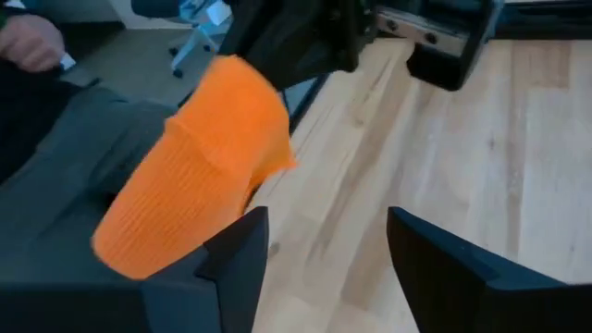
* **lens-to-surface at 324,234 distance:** 31.4 centimeters
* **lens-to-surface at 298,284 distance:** 28.7 centimeters
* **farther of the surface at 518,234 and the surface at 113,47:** the surface at 113,47
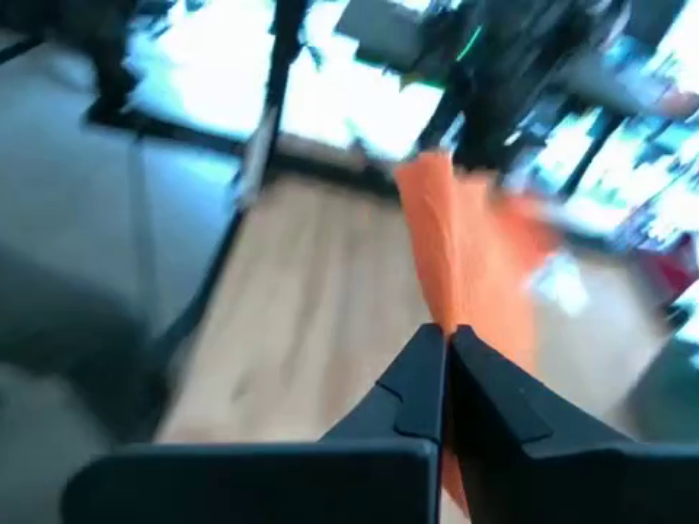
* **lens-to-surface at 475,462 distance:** 7.6 centimeters
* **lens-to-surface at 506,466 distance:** 6.1 centimeters
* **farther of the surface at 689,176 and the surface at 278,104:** the surface at 689,176
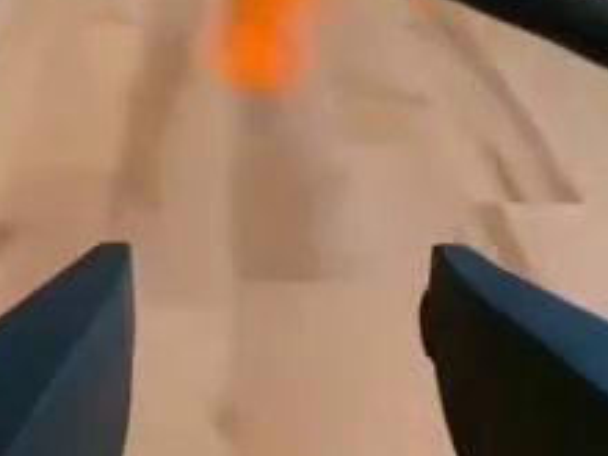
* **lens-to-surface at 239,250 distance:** 30.7 centimeters
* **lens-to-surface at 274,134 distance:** 37.7 centimeters
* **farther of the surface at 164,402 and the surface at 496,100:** the surface at 496,100
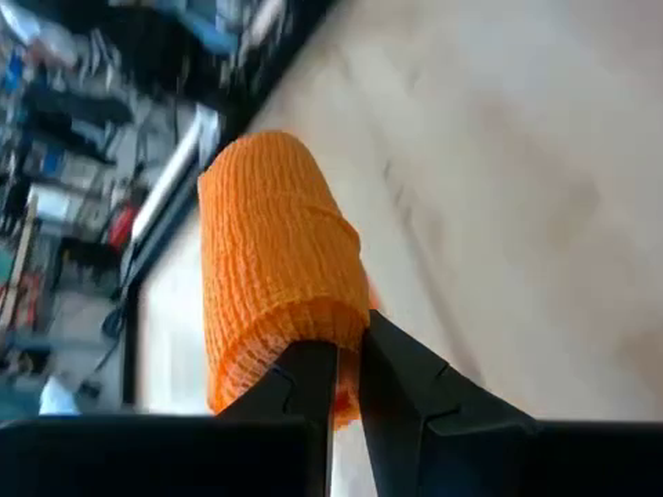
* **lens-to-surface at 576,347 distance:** 20.5 centimeters
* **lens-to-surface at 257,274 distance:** 10.0 centimeters
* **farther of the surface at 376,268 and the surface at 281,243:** the surface at 376,268
